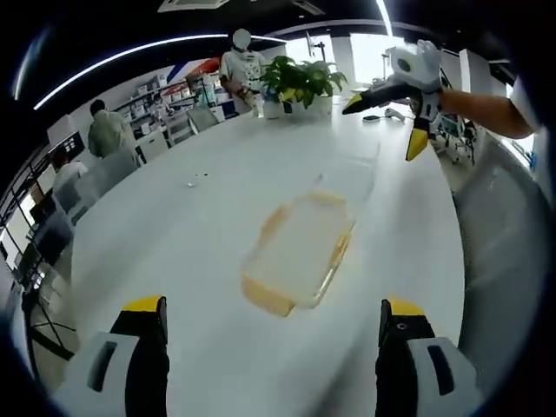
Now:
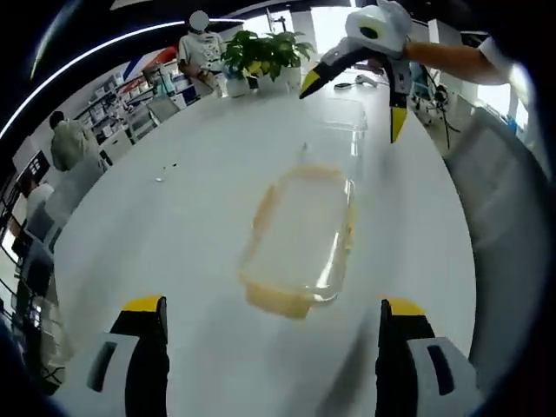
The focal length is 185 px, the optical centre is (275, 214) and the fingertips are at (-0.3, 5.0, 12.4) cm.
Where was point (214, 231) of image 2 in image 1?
[227, 235]
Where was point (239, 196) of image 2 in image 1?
[254, 210]
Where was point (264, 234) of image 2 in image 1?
[268, 243]
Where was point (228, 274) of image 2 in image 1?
[232, 275]
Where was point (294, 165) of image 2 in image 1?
[307, 190]
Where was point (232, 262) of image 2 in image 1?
[237, 264]
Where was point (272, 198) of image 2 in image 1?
[281, 215]
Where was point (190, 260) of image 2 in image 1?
[202, 258]
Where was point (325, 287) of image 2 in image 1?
[312, 294]
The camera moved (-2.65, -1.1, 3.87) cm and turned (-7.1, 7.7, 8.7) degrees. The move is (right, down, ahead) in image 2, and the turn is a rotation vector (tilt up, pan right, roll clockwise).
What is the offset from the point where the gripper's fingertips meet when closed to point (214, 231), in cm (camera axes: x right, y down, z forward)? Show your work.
In image 1: (227, 235)
Lens distortion: too large to triangulate
Depth ≈ 23.3 cm
Right of the camera ≈ -8.1 cm
Down from the camera ≈ 2.2 cm
From the fingertips = (right, down, depth) − fingertips = (-8.1, 2.2, 23.3) − (-0.3, 5.0, 12.4) = (-7.8, -2.8, 10.9) cm
Between the fingers? no
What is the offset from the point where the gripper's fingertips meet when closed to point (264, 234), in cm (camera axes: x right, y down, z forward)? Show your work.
In image 1: (268, 243)
Lens distortion: small
Corrected for the turn = (268, 243) rotated by (7.1, -7.7, -8.7) degrees = (246, 223)
Disparity in x = 246 − 264 = -18 px
Pixels from centre = 246 − 275 = -29 px
Depth = (focal length × move right − pixels from centre × move ahead) / disparity = (185 × (-2.65) − (-29) × 3.87) / (-18) = (-490.25 − (-112.23)) / (-18) = -378.02 / (-18) = 21.0 cm
Right of the camera = (x − centre x) × depth / focal length = (264 − 275) × 21.0 / 185 = -1.2 cm
Down from the camera = (y − centre y) × depth / focal length = (234 − 214) × 21.0 / 185 = 2.3 cm
From the fingertips = (right, down, depth) − fingertips = (-1.2, 2.3, 21.0) − (-0.3, 5.0, 12.4) = (-0.9, -2.7, 8.6) cm
Between the fingers? no
